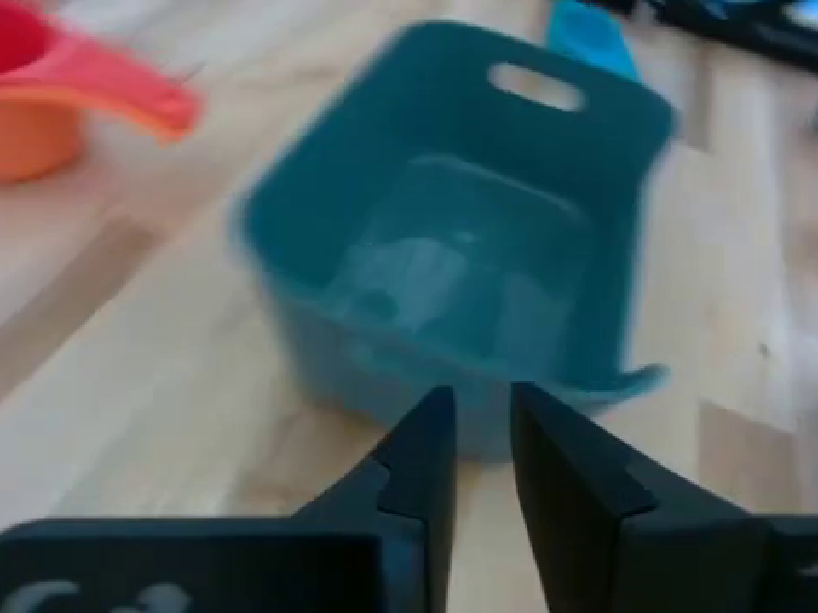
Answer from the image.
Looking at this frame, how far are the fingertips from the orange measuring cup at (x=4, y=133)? about 271 millimetres
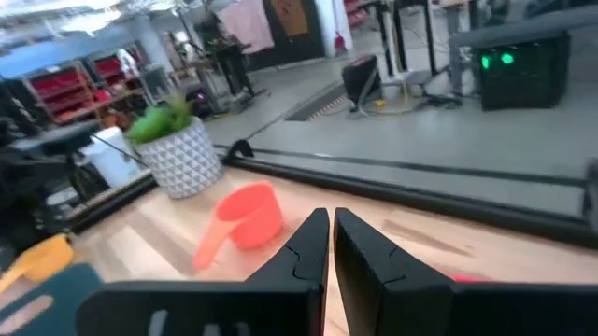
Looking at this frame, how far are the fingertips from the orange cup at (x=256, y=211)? about 278 millimetres
